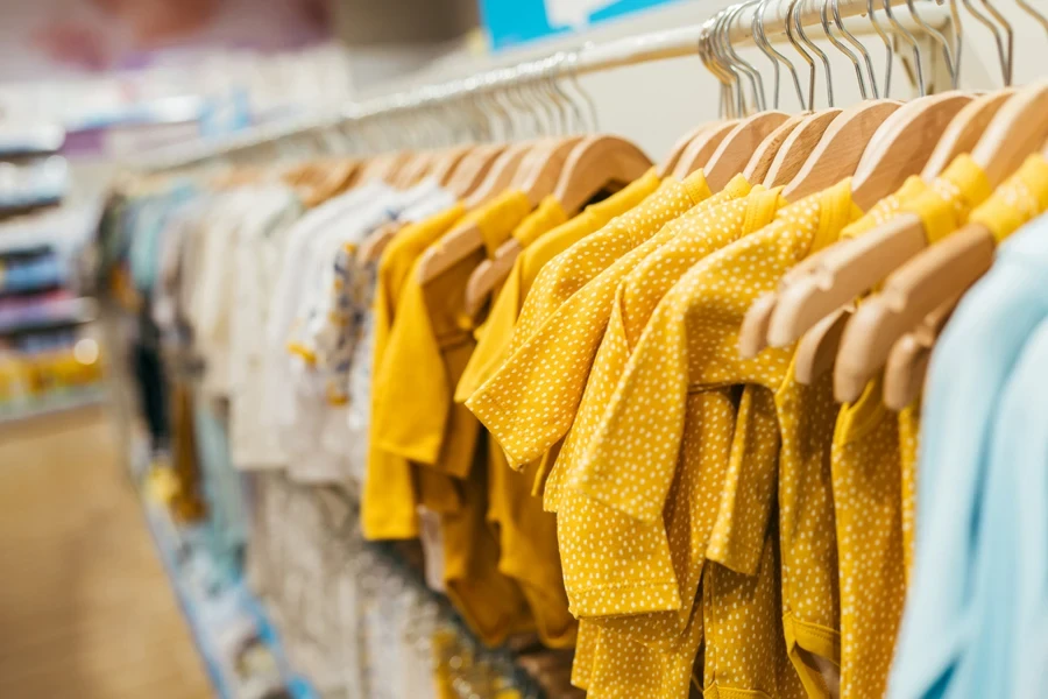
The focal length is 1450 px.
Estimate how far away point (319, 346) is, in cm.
107.5
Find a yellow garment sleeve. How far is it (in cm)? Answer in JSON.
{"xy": [384, 465], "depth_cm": 101.3}
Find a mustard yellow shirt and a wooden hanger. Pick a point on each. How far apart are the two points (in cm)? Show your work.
Mustard yellow shirt: at (504, 481), depth ≈ 98.3 cm
Wooden hanger: at (868, 190), depth ≈ 72.3 cm
Offset across the image ≈ 25.1 cm
Depth offset = 98.3 − 72.3 = 26.0 cm
Total distance = √(offset across the image² + depth offset²) = √(25.1² + 26.0²) = 36.1 cm
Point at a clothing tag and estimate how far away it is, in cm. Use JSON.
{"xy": [432, 548], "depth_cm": 109.1}
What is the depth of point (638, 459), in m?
0.736
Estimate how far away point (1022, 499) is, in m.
0.610
